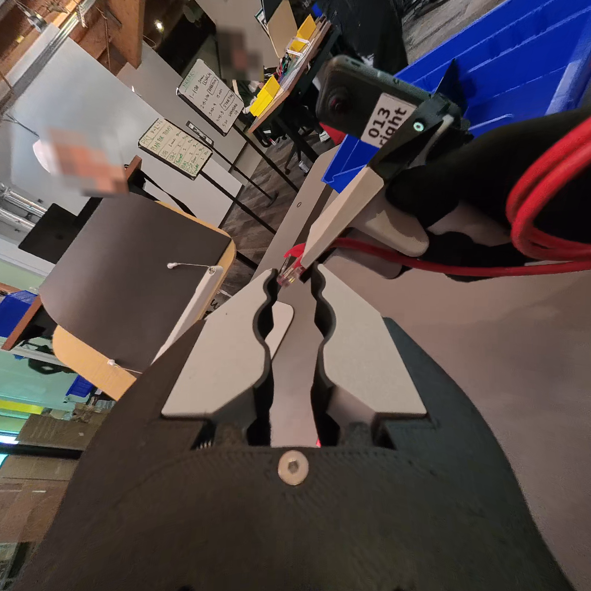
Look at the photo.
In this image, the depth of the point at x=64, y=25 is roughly 125.7 in.
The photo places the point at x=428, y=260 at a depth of 6.6 in.
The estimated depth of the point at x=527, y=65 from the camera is 13.0 in.
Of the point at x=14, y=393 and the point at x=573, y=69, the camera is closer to the point at x=573, y=69.
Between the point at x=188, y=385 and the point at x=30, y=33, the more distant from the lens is the point at x=30, y=33.
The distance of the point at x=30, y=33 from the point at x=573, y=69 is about 182.0 in.
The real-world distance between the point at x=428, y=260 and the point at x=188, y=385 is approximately 6.4 in.
